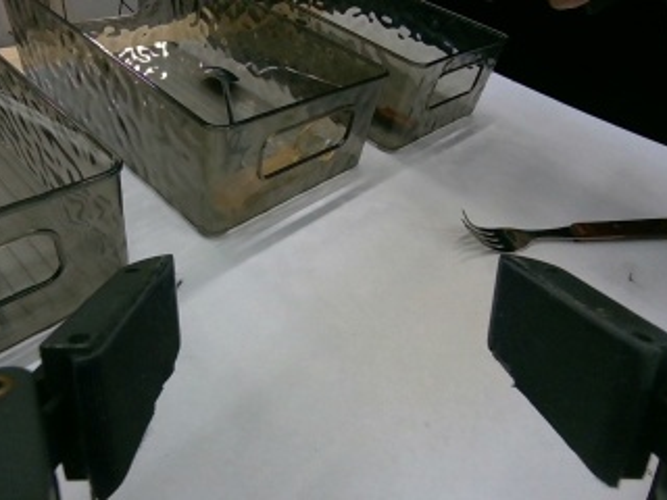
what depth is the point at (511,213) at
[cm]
36 cm.
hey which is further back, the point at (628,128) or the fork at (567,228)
The point at (628,128).
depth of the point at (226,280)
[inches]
10 in.
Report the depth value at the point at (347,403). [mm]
214 mm.
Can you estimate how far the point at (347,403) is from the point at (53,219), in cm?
15 cm.
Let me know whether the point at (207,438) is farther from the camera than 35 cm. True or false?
False.
